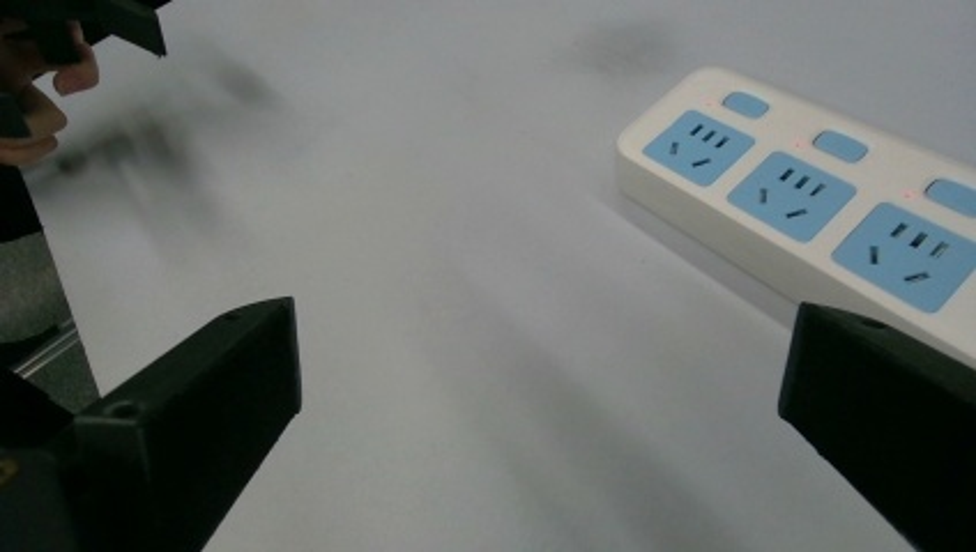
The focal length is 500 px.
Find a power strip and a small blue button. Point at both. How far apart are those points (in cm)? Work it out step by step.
Power strip: pixel (825, 203), depth: about 18.6 cm
Small blue button: pixel (832, 143), depth: about 19.9 cm
Gap in the image plane: about 2.8 cm
Depth gap = 19.9 - 18.6 = 1.3 cm
Total distance = sqrt(gap in the image plane^2 + depth gap^2) = sqrt(2.8^2 + 1.3^2) = 3.1 cm
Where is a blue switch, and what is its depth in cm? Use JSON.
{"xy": [947, 192], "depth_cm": 17.8}
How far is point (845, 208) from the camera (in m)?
0.183
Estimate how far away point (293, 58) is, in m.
0.379
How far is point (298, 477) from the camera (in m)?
0.210
